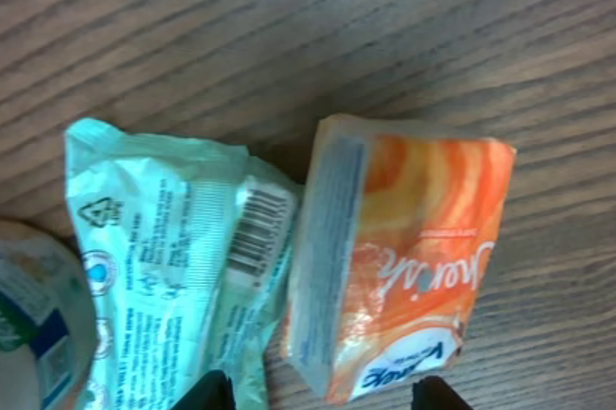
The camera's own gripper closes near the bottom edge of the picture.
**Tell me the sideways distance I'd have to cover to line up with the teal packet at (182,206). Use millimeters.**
Left 44 mm.

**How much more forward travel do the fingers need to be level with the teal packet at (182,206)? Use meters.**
0.056 m.

